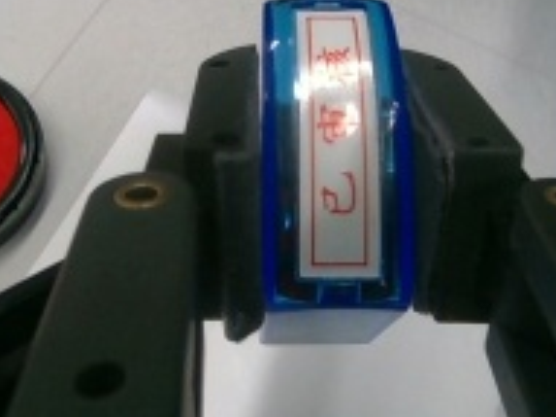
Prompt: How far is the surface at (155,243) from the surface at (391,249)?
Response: 3.8cm

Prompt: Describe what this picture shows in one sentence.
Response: A black gripper holds a blue stamp with red Chinese characters on its white label above a white sheet, with part of a round red item with a black rim at the left edge.

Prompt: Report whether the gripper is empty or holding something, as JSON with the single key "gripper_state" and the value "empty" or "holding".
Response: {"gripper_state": "holding"}

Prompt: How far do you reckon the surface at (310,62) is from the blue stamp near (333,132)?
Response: 1.2cm

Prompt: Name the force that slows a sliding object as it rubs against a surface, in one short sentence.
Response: Friction slows a sliding object.

